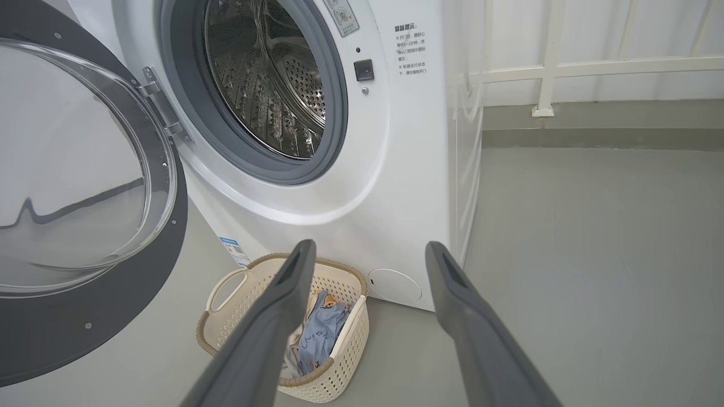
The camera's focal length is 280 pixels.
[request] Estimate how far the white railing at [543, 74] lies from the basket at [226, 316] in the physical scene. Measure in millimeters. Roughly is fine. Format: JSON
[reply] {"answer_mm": 1176}
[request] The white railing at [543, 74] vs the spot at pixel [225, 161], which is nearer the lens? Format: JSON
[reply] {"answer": "spot at pixel [225, 161]"}
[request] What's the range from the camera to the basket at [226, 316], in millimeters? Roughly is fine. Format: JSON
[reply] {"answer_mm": 530}
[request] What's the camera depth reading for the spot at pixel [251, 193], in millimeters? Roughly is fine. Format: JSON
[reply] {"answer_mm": 550}
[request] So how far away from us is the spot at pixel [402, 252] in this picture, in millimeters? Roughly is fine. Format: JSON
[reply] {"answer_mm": 458}
